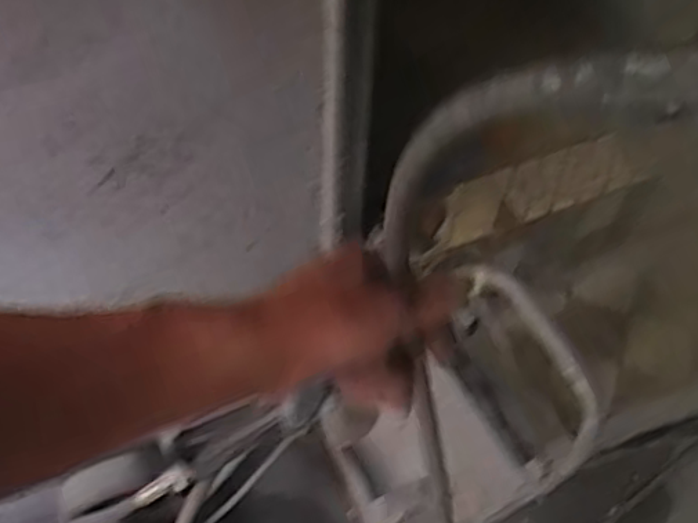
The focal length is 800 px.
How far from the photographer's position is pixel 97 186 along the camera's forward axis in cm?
82.0

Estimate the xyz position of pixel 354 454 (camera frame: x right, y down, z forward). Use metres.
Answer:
(0.007, 0.236, 0.955)

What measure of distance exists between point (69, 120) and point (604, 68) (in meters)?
0.90

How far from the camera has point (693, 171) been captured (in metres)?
1.35

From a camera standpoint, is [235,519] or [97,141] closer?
[97,141]

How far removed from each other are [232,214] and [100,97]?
222 mm

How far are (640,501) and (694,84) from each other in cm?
68.3

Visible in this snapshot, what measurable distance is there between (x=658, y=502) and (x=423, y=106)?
78.3cm

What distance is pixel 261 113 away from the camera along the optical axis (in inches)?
33.32

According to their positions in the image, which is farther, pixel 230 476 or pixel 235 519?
pixel 235 519

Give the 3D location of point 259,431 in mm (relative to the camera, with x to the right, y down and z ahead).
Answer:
(-106, 201, 928)

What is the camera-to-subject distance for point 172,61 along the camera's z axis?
2.517 feet

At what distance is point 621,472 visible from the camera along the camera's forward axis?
53.23 inches

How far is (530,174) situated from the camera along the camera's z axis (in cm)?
124.7

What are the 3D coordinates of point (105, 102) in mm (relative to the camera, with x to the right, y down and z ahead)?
(-229, -148, 763)

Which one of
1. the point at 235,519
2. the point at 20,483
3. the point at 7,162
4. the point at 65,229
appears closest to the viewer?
the point at 20,483

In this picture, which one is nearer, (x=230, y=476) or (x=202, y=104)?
(x=202, y=104)

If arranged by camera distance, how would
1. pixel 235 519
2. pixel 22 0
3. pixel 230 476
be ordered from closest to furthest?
pixel 22 0 < pixel 230 476 < pixel 235 519

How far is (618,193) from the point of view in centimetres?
126.2

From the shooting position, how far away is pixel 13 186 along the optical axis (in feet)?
2.53

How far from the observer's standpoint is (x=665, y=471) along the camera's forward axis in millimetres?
1359

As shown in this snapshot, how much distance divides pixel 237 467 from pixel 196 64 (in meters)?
0.51

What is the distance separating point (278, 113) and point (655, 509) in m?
0.94
